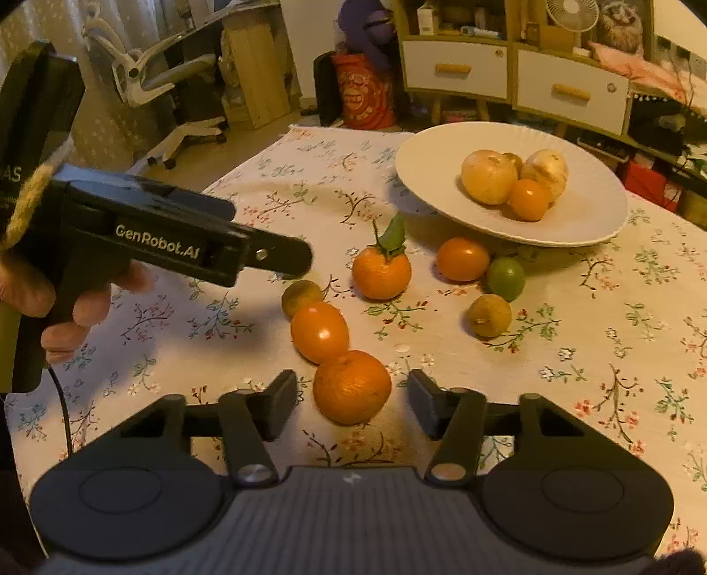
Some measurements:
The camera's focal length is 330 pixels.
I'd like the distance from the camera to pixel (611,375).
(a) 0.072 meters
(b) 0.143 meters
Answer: (b) 0.143 meters
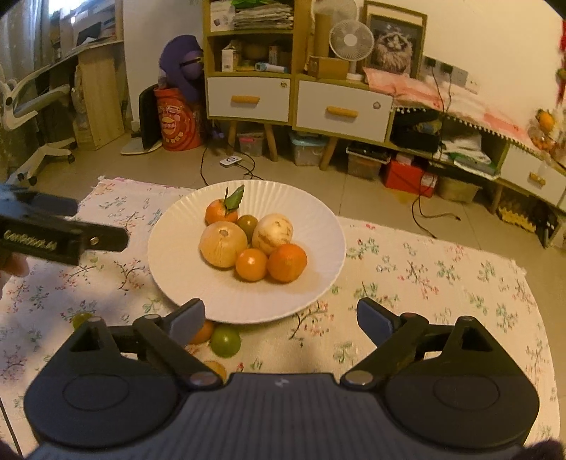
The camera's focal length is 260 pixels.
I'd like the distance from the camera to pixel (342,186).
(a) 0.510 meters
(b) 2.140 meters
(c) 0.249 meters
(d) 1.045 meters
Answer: (d) 1.045 meters
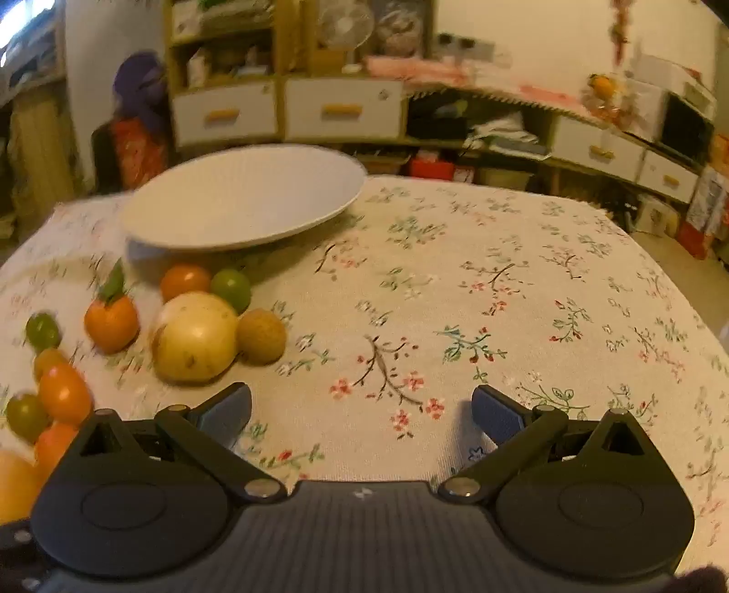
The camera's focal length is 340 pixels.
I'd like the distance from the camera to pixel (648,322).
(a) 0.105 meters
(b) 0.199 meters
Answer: (b) 0.199 meters
